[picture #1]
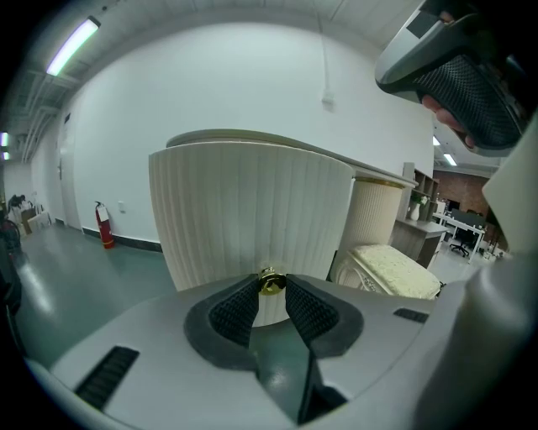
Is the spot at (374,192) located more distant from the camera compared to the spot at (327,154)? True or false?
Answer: True.
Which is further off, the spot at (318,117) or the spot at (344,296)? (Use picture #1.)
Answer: The spot at (318,117).
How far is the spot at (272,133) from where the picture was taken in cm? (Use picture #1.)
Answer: Roughly 76 centimetres.
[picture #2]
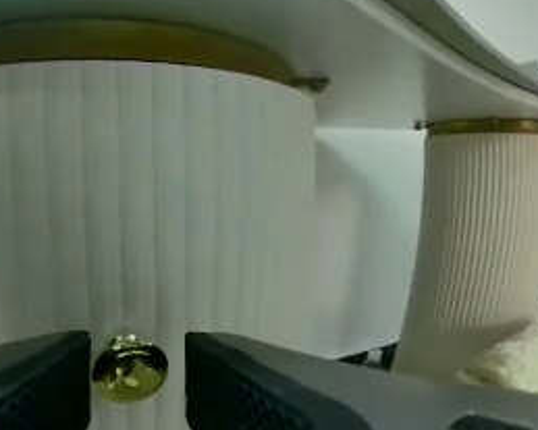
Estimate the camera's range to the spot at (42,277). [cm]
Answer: Roughly 8 centimetres.
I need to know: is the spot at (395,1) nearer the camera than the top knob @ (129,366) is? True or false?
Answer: False.
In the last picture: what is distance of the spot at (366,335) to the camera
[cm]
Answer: Roughly 101 centimetres.
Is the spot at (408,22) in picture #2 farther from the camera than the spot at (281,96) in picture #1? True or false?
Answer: False.
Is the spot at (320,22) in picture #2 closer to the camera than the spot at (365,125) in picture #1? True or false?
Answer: True.
